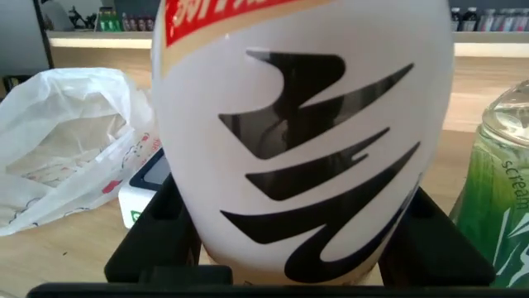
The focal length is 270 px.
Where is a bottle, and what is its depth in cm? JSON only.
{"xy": [296, 183], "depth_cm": 5.8}
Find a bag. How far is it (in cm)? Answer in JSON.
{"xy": [79, 140], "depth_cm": 53.9}
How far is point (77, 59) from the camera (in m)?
0.735
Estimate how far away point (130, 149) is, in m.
0.408
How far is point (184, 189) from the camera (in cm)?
7.2
